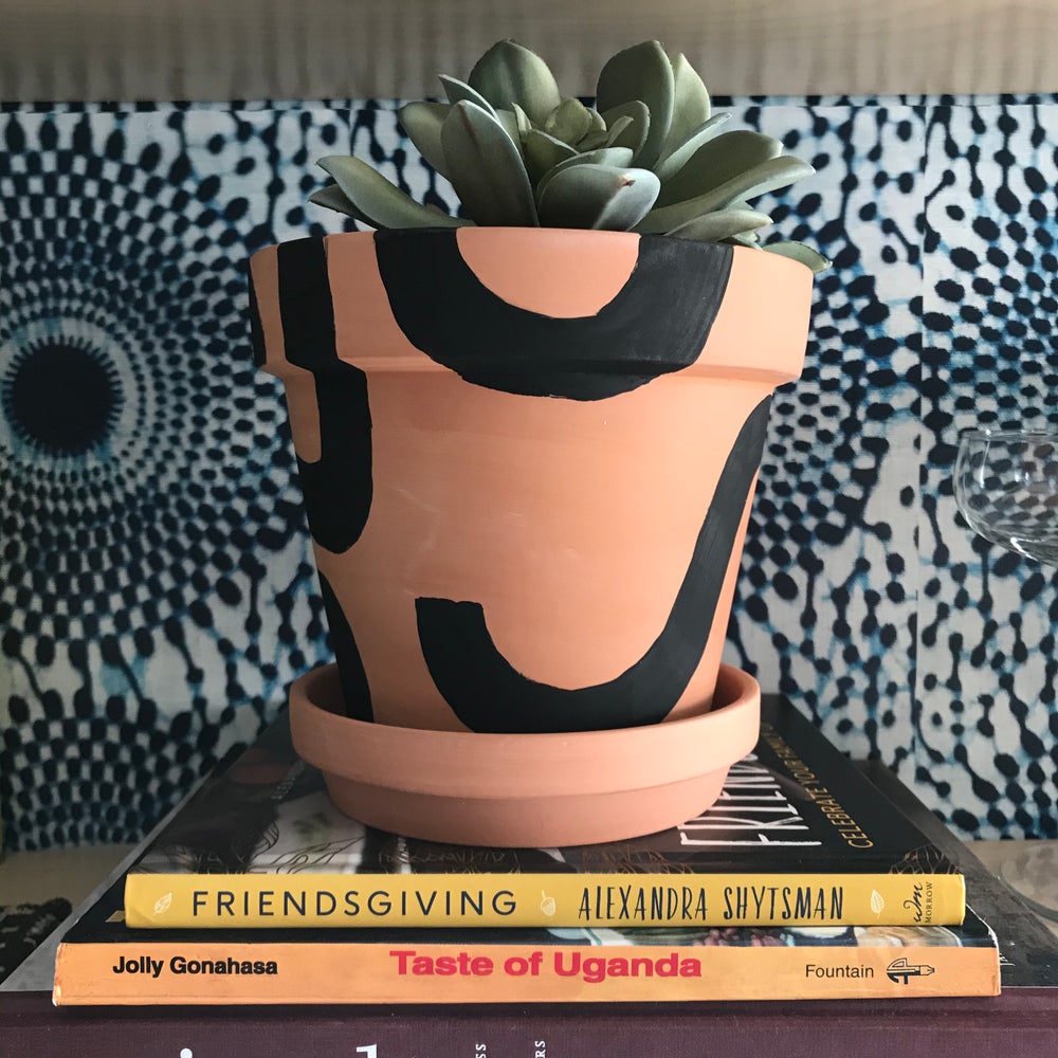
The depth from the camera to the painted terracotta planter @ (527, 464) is 45 centimetres.
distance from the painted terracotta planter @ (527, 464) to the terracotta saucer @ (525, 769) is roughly 9 centimetres
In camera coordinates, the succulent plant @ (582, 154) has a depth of 43 centimetres.
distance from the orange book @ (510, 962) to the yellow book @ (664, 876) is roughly 5 centimetres
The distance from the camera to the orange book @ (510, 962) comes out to 43 centimetres.
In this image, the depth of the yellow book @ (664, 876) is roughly 44 centimetres.
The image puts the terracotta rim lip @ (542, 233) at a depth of 43 centimetres.
